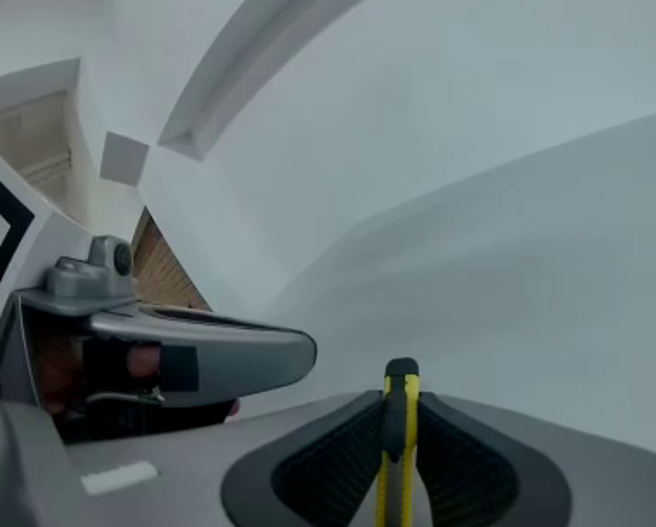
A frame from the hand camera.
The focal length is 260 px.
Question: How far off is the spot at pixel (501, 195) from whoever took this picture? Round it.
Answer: 35 centimetres.

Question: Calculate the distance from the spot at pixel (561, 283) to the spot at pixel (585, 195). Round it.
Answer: 17 centimetres.

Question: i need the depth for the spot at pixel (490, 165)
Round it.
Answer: 55 centimetres.

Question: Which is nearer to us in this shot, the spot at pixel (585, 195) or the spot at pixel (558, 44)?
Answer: The spot at pixel (585, 195).

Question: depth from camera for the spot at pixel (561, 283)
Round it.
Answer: 13 centimetres.

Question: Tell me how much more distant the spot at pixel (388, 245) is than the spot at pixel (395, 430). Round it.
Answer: 36 centimetres.

